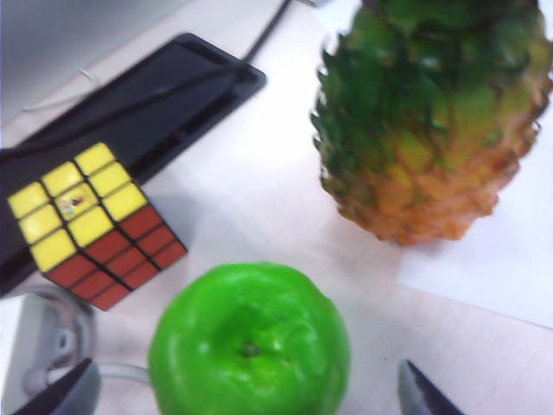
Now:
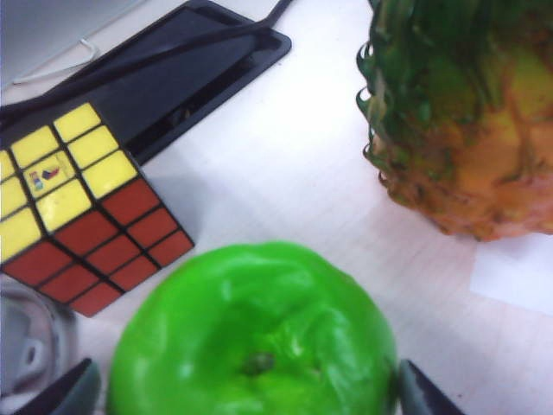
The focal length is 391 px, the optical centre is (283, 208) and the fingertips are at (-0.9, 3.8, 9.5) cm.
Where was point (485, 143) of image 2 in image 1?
[390, 184]
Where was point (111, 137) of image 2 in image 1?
[123, 172]
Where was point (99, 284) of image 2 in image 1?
[115, 285]
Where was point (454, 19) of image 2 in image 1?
[363, 109]
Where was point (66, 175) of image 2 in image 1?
[90, 202]
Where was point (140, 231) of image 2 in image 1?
[147, 243]
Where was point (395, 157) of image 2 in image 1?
[337, 187]
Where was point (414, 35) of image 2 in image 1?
[340, 114]
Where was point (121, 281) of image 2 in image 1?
[130, 281]
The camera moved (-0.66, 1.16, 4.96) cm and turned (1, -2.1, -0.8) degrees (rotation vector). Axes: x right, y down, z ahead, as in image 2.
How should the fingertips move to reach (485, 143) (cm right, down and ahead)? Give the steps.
Same point in image 1: (390, 184)
Lens distortion: small
Without the rotation = (390, 184) rotated by (-1, 2.1, 0.8) degrees = (406, 192)
Shift in x = 406 - 485 = -79 px
Pixels from centre = 406 - 283 = 123 px
Depth = (focal length * move right - pixels from centre * move ahead) / shift = (391 * (-0.66) - 123 * 4.96) / (-79) = (-258.06 - 610.08) / (-79) = -868.14 / (-79) = 11.0 cm
Right of the camera = (x - centre x) * depth / focal length = (485 - 283) * 11.0 / 391 = 5.7 cm
Down from the camera = (y - centre y) * depth / focal length = (143 - 208) * 11.0 / 391 = -1.8 cm
Offset = (right, down, depth) - fingertips = (5.7, -1.8, 11.0) - (-0.9, 3.8, 9.5) = (6.6, -5.6, 1.5) cm
Between the fingers? no
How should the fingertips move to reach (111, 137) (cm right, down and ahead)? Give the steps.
Same point in image 1: (123, 172)
Lens distortion: small
Without the rotation = (123, 172) rotated by (-1, 2.1, 0.8) degrees = (140, 177)
Shift in y = 177 - 137 = 40 px
Pixels from centre = 177 - 208 = -31 px
Depth = (focal length * move down - pixels from centre * move ahead) / shift = (391 * 1.16 - (-31) * 4.96) / 40 = (453.56 - (-153.76)) / 40 = 607.32 / 40 = 15.2 cm
Right of the camera = (x - centre x) * depth / focal length = (111 - 283) * 15.2 / 391 = -6.7 cm
Down from the camera = (y - centre y) * depth / focal length = (137 - 208) * 15.2 / 391 = -2.8 cm
Offset = (right, down, depth) - fingertips = (-6.7, -2.8, 15.2) - (-0.9, 3.8, 9.5) = (-5.8, -6.6, 5.7) cm
Between the fingers? no
